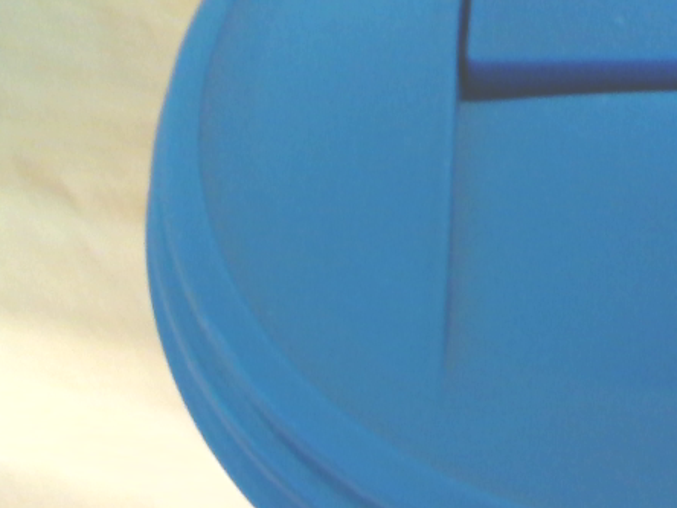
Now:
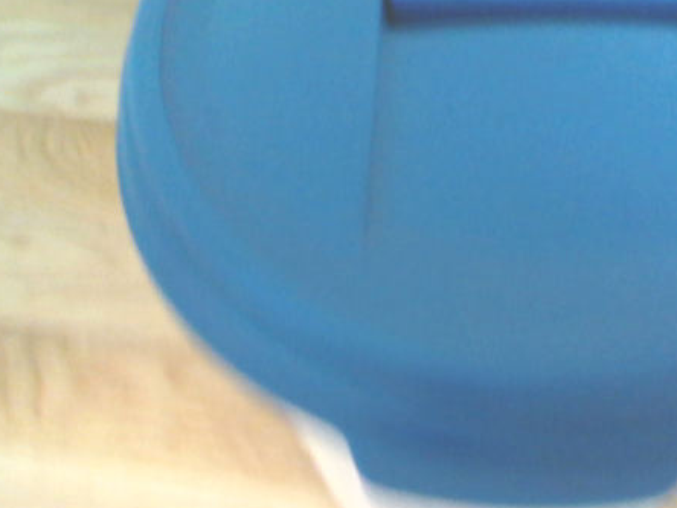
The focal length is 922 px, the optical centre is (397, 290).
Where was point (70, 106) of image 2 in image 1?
out of view
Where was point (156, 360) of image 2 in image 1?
out of view
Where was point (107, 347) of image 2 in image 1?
out of view
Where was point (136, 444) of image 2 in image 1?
out of view
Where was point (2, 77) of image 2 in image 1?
out of view
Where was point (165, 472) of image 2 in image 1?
out of view
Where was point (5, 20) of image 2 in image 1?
out of view
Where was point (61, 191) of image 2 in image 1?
out of view
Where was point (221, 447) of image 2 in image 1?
out of view
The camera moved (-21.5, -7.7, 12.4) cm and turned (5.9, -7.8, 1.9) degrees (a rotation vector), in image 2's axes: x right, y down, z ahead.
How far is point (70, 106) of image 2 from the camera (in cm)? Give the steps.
Same point in image 1: out of view, so can't triangulate
Depth by eye ≈ 39.8 cm
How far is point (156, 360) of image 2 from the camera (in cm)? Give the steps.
Same point in image 1: out of view, so can't triangulate
Depth by eye ≈ 34.5 cm
